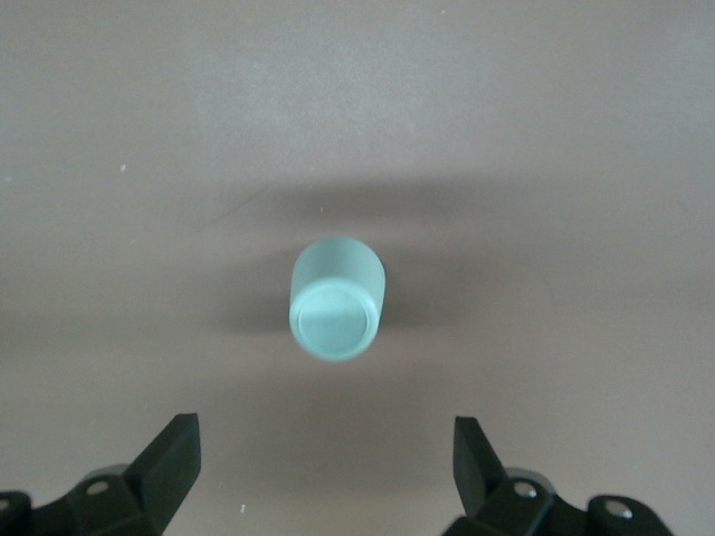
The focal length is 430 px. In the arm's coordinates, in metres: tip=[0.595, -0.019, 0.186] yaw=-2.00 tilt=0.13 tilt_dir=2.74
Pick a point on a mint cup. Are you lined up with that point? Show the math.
Mint cup: pixel (339, 274)
Going straight down, the gripper lands at: (340, 322)
Gap right in the image ~ 0.001 m
Gap up in the image ~ 0.028 m
Image right, in the arm's axes = (cos(yaw), sin(yaw)) = (cos(-2.00), sin(-2.00)) = (-0.416, -0.909)
Image up, in the arm's axes = (-sin(yaw), cos(yaw)) = (0.909, -0.416)
Move = gap right * image right + gap up * image up = 0.001 * (-0.416, -0.909) + 0.028 * (0.909, -0.416) = (0.025, -0.013) m
Goal = tip + move = (0.595, -0.019) + (0.025, -0.013) = (0.620, -0.032) m
Length of the move = sqrt(0.025**2 + (-0.013)**2) = 0.028 m
Lined up (within 0.02 m)? 0.028 >= 0.02, so no
